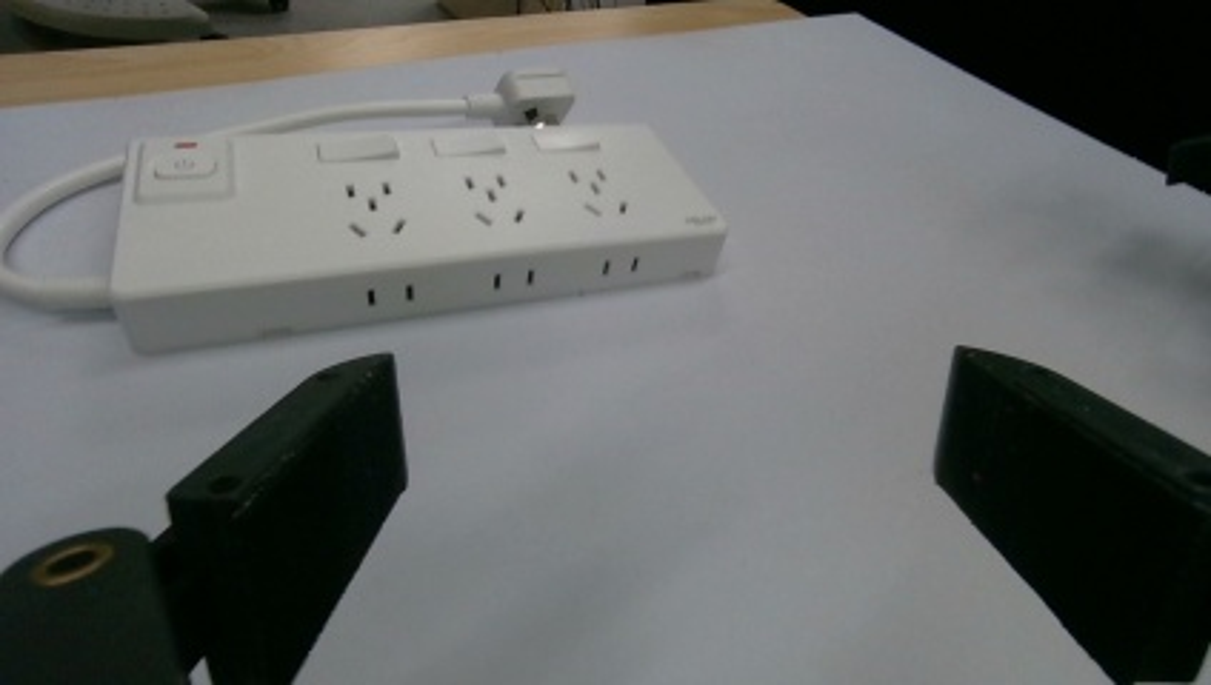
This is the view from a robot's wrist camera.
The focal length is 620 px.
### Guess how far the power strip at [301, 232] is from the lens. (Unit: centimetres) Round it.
21

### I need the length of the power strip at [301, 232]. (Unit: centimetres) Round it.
21

